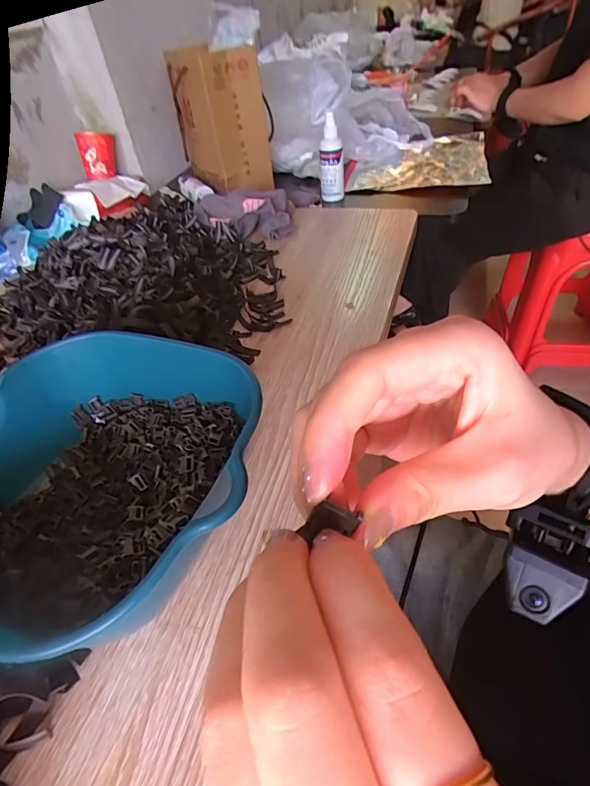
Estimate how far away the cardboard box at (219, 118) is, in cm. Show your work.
Opposite edges: (203, 44), (231, 191)
True span ≈ 26.8 cm
Span in the image = √((231 − 203)² + (191 − 44)²) = 150 px
Focal length ≈ 440 px
Distance = focal length × true span / span in the image = 440 × 26.8 / 150 = 78.6 cm
